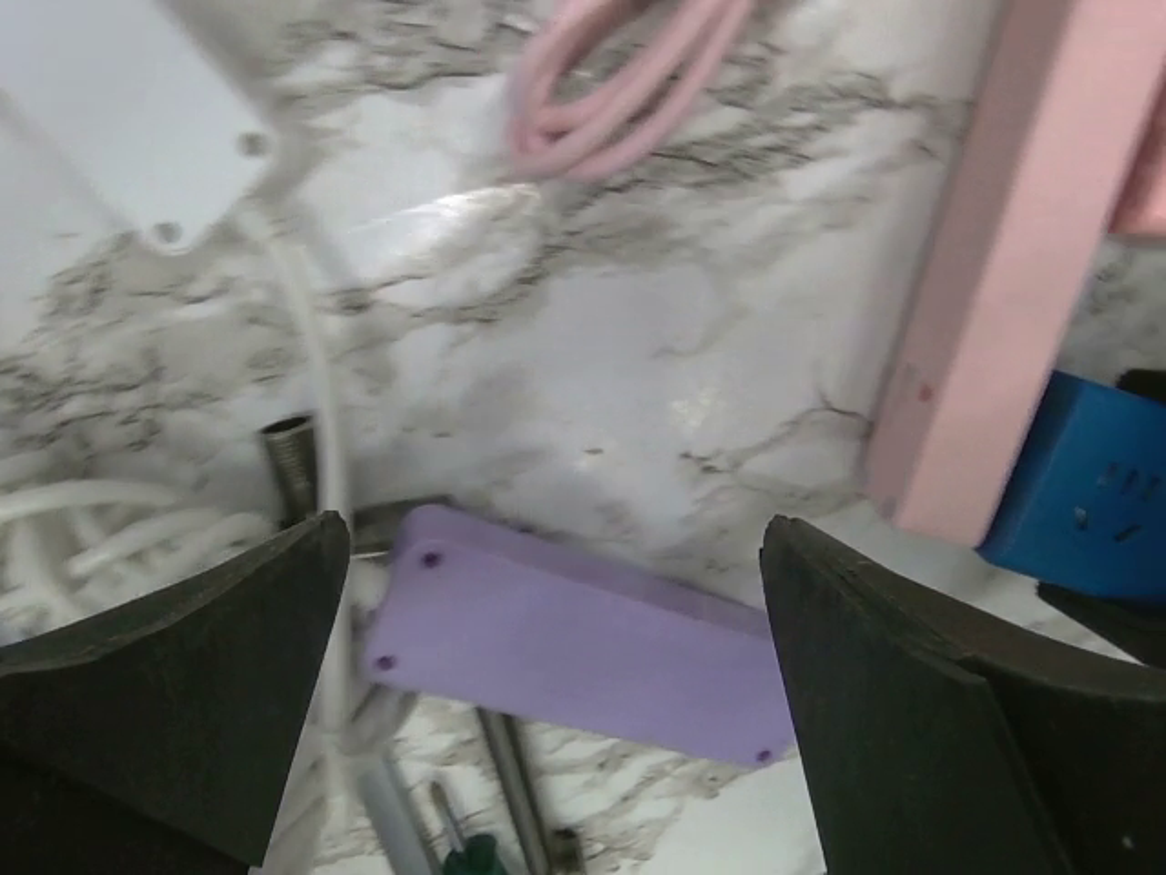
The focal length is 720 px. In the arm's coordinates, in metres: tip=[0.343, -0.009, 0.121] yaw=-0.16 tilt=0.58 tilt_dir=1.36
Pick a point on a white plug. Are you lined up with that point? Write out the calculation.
White plug: at (106, 81)
Spot straight below the gripper: (561, 409)
Offset right in the picture ≈ -0.119 m
Offset up in the picture ≈ 0.100 m
Picture right, in the arm's axes = (cos(yaw), sin(yaw)) = (cos(-0.16), sin(-0.16)) = (0.987, -0.159)
Picture up, in the arm's axes = (-sin(yaw), cos(yaw)) = (0.159, 0.987)
Move = offset right × picture right + offset up × picture up = -0.119 × (0.987, -0.159) + 0.100 × (0.159, 0.987) = (-0.102, 0.118) m
Target = tip + move = (0.343, -0.009) + (-0.102, 0.118) = (0.241, 0.109) m
Length of the move = √((-0.102)² + 0.118²) = 0.156 m
Lined up (within 0.02 m)? 0.156 ≥ 0.02, so no
